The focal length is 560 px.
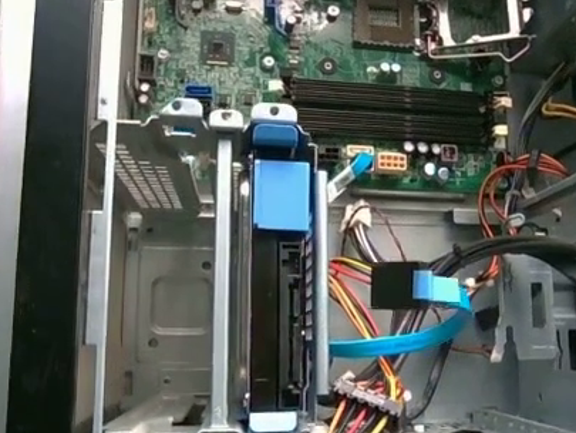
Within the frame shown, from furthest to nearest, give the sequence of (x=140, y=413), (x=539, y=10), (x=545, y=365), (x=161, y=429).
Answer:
1. (x=539, y=10)
2. (x=545, y=365)
3. (x=140, y=413)
4. (x=161, y=429)

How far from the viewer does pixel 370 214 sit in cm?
36.5

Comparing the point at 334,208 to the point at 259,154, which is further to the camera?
the point at 334,208

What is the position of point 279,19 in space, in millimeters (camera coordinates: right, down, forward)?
(-5, -127, 380)

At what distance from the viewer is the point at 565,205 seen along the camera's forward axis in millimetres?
309

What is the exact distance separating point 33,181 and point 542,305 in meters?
0.269

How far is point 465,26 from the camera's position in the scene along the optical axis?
38.7cm

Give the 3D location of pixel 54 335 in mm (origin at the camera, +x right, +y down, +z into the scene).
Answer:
(-73, 37, 178)

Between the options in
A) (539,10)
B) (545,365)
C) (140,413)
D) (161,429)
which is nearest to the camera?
(161,429)

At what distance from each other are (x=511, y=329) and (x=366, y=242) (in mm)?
99

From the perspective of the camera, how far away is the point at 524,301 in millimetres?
313

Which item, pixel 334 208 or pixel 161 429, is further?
pixel 334 208

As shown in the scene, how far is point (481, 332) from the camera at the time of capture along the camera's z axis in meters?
0.362

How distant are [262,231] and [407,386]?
0.189 m

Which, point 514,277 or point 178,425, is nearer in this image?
point 178,425

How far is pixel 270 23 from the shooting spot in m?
0.381

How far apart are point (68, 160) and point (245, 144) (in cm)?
6.3

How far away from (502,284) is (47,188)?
9.53 inches

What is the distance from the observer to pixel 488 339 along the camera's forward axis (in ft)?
1.183

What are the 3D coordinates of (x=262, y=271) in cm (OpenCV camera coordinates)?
(-0.9, 2.1, 20.9)

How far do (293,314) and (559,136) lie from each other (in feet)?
0.926

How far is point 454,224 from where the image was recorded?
1.227 feet

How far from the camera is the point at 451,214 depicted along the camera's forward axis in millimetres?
374
